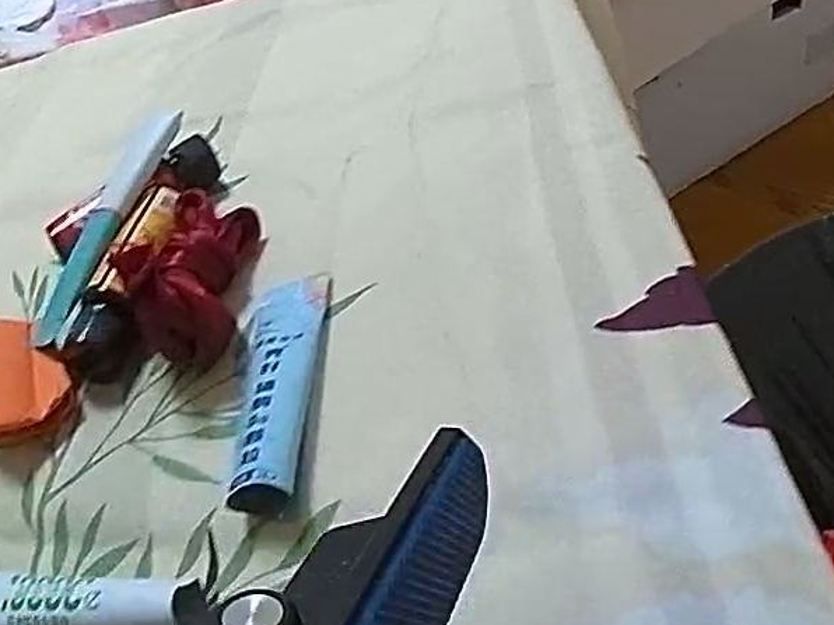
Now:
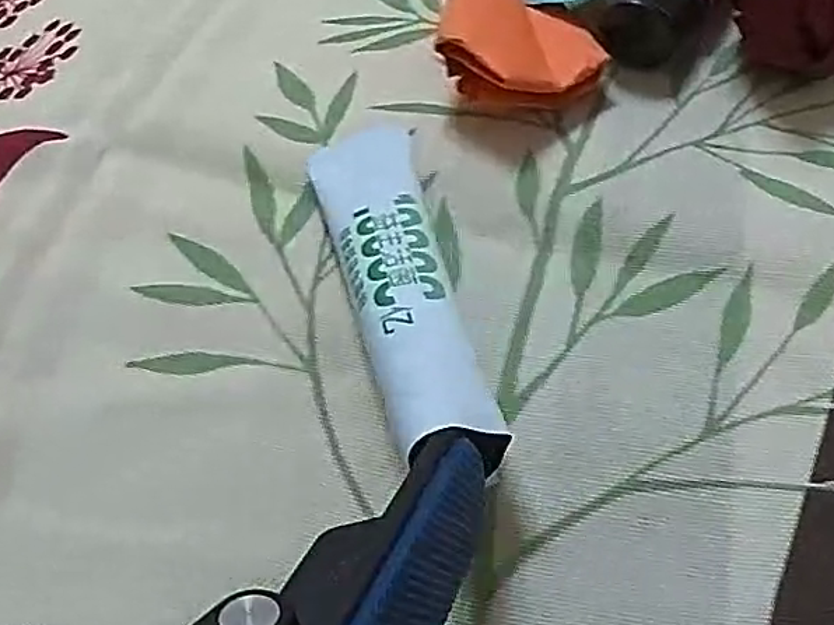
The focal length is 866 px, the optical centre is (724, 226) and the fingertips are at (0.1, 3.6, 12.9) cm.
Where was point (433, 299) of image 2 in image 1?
out of view
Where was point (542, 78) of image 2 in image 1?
[26, 415]
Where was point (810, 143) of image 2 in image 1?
[205, 420]
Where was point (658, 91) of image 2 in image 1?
[114, 400]
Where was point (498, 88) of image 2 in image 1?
out of view
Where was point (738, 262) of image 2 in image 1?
[143, 533]
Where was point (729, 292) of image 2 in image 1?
[139, 558]
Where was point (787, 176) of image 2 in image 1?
[182, 455]
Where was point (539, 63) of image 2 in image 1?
[29, 400]
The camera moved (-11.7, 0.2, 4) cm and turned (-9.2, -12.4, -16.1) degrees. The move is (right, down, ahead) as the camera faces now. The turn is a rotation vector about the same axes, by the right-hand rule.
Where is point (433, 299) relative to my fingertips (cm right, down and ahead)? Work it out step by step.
Match in image 1: out of view, so can't triangulate
Depth ≈ 14.5 cm
Right of the camera ≈ -5.1 cm
Down from the camera ≈ 1.3 cm
From the fingertips = (right, down, depth) - fingertips = (-5.1, 1.3, 14.5) - (0.1, 3.6, 12.9) = (-5.2, -2.3, 1.6) cm
Between the fingers? no
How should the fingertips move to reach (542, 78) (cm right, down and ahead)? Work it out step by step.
Match in image 1: (26, 415)
Lens distortion: too large to triangulate
Depth ≈ 17.9 cm
Right of the camera = (x - centre x) × depth / focal length = (542 - 724) × 17.9 / 866 = -3.8 cm
Down from the camera = (y - centre y) × depth / focal length = (78 - 226) × 17.9 / 866 = -3.1 cm
From the fingertips = (right, down, depth) - fingertips = (-3.8, -3.1, 17.9) - (0.1, 3.6, 12.9) = (-3.9, -6.7, 5.0) cm
Between the fingers? no
